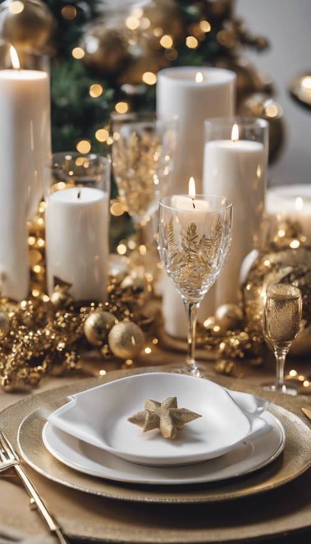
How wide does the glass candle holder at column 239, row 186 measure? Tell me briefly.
Around 0.063m, I'd say.
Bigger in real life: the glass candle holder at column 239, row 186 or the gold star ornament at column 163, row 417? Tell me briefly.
bigger is the glass candle holder
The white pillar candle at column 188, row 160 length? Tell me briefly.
Somewhere around 0.286m.
